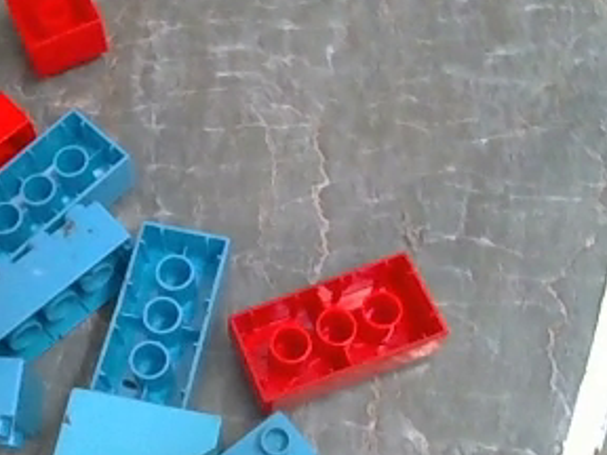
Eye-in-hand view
1. depth from camera for the spot at pixel [17, 55]
Reply in plain English.
Approximately 343 mm.
2. So how far away from us is the spot at pixel [85, 441] in this picture? Reply in plain English.
Roughly 239 mm from the viewpoint.
3. is the spot at pixel [270, 226] closer than 600 mm to the camera
Return a boolean.
True
4. depth from camera for the spot at pixel [85, 201]
Reply in plain English.
Depth: 288 mm.
5. How distant is the spot at pixel [17, 55] from the spot at pixel [289, 30]? Reply in plain English.
~115 mm
